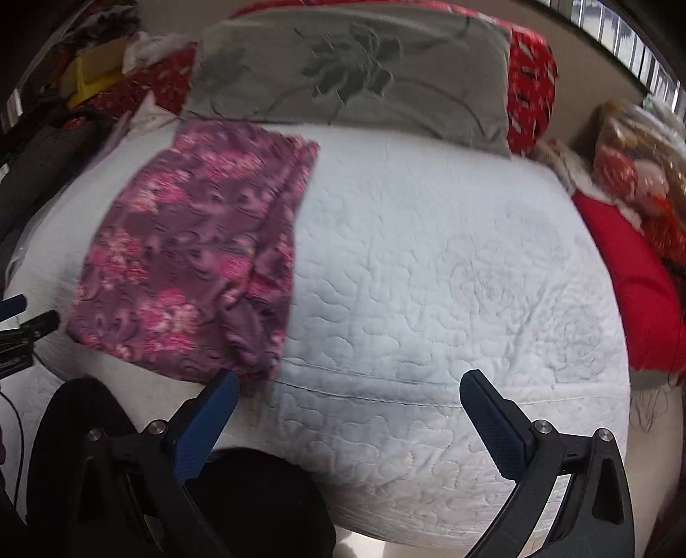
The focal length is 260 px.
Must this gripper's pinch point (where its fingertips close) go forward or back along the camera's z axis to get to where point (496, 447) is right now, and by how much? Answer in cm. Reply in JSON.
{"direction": "back", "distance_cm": 5.8}

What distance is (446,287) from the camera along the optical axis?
0.740 ft

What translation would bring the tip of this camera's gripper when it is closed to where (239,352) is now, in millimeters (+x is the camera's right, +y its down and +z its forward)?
(-67, 0, 19)

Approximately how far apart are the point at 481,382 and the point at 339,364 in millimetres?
113

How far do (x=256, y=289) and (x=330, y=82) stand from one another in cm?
38.6

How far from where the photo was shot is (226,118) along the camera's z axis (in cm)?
36.9

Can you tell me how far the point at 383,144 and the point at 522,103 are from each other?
0.389 metres

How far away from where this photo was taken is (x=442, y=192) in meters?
0.295

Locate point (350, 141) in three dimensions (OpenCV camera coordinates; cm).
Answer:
(0.5, -22.3, 34.9)

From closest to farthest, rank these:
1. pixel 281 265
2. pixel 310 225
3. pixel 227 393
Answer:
pixel 227 393, pixel 281 265, pixel 310 225

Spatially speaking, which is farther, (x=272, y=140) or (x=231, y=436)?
(x=272, y=140)

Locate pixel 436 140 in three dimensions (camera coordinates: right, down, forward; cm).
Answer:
(15.2, -25.7, 37.9)

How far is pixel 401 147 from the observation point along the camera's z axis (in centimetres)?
35.1

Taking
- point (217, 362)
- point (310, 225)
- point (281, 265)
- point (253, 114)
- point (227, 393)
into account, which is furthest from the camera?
point (253, 114)

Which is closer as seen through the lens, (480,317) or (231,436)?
(231,436)

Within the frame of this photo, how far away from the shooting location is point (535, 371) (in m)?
0.188

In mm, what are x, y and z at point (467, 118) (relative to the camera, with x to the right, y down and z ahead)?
(209, -301, 352)

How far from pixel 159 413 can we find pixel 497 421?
0.248 m

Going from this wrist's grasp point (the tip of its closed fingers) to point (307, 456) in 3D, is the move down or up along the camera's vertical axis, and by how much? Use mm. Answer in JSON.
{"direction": "down", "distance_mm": 80}

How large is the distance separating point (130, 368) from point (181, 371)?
11.5cm

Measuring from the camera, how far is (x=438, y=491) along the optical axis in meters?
0.150

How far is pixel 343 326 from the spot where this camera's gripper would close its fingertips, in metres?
0.075

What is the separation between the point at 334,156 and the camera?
0.319m

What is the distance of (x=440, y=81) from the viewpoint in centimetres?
31.7

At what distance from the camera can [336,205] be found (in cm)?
26.7

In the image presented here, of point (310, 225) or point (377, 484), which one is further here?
point (310, 225)

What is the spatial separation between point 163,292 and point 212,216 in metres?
0.071
